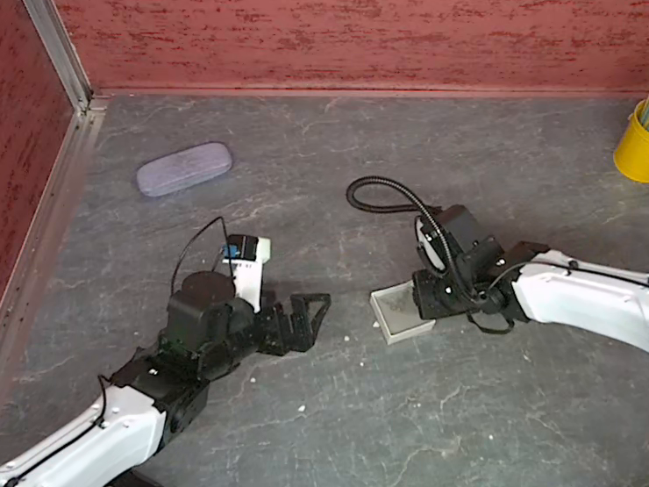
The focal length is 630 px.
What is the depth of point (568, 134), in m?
1.19
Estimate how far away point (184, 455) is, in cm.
82.6
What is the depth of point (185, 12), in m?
1.12
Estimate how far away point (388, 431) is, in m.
0.84
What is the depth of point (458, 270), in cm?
73.4
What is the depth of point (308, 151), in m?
1.15
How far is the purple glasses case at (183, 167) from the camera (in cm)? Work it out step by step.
Opposite edges: (134, 183), (232, 151)
True span ≈ 17.1 cm
Apparent span = sqrt((232 - 134)^2 + (183 - 151)^2) = 103 px
Distance from the camera = focal length * true span / apparent span = 630 * 17.1 / 103 = 104.6 cm
